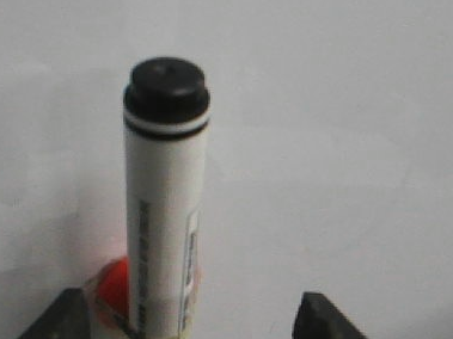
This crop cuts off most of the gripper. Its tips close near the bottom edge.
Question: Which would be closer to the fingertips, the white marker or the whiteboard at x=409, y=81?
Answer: The white marker

